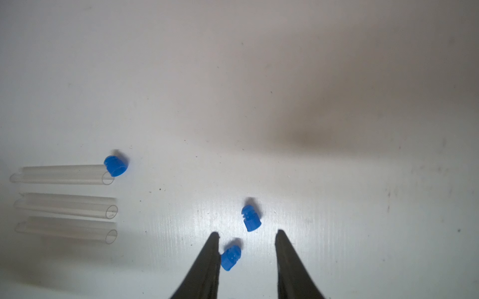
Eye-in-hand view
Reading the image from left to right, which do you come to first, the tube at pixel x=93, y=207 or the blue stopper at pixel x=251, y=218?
the tube
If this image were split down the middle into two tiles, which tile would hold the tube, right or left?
left
